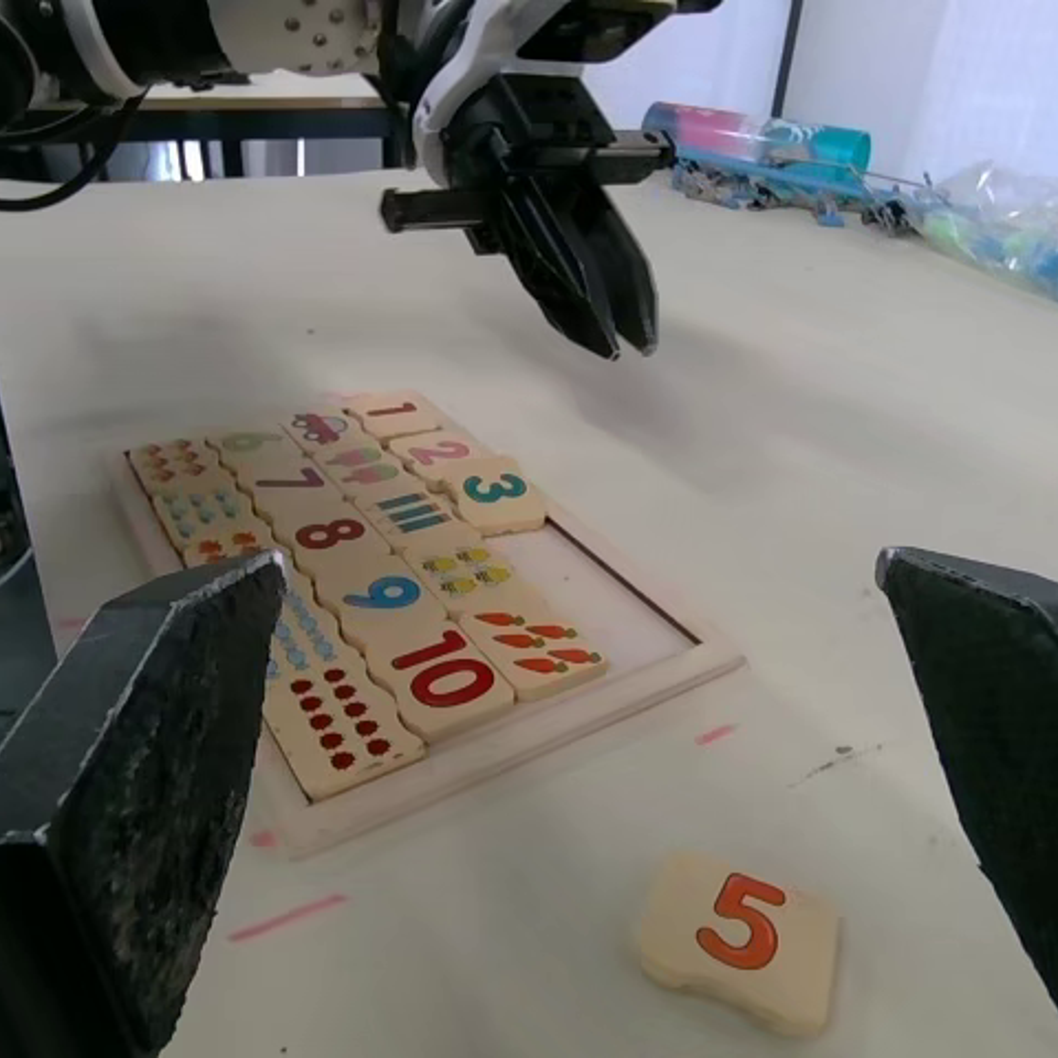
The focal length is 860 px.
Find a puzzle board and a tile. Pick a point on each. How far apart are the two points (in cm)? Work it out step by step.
Puzzle board: at (463, 629), depth ≈ 23.1 cm
Tile: at (748, 942), depth ≈ 16.0 cm
Difference in the image plane ≈ 7.5 cm
Depth difference = 23.1 − 16.0 = 7.1 cm
Straight-line distance = √(difference in the image plane² + depth difference²) = √(7.5² + 7.1²) = 10.3 cm
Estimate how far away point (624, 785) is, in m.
0.196
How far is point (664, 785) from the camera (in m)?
0.197
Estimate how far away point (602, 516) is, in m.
0.295
